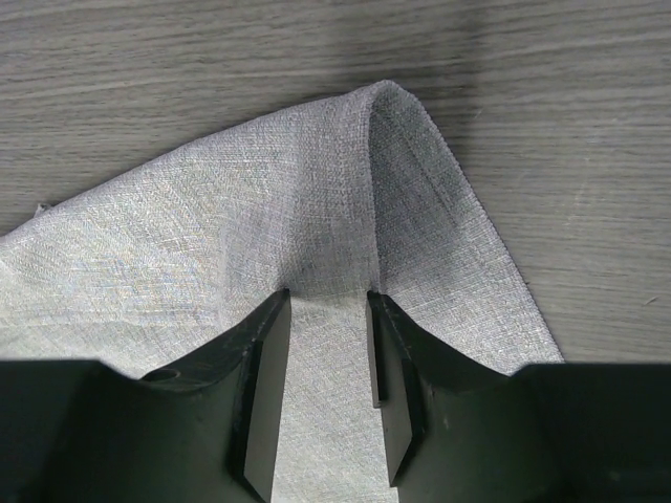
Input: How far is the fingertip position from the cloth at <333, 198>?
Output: 0.039 m
